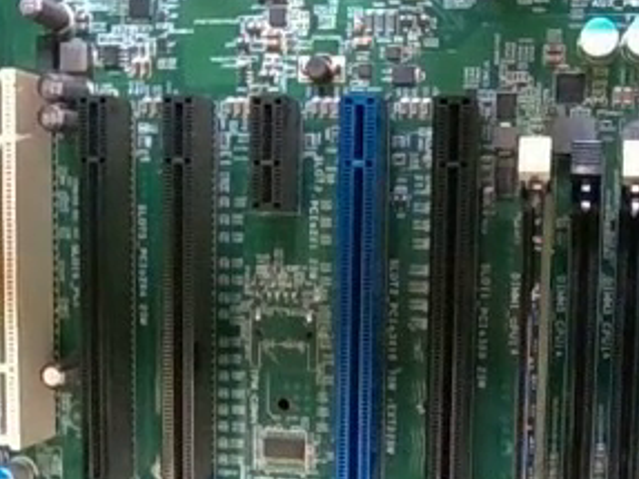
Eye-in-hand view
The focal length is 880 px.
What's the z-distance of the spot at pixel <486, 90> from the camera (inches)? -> Depth: 7.6 inches.
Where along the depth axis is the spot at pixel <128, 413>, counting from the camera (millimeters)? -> It's 215 millimeters away.
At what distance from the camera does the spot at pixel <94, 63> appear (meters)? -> Close to 0.220 meters.
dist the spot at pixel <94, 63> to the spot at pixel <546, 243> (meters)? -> Around 0.115 meters, point to point.
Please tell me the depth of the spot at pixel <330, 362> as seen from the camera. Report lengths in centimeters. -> Its depth is about 20.4 centimeters.
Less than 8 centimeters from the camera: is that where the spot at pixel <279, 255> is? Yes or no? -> no
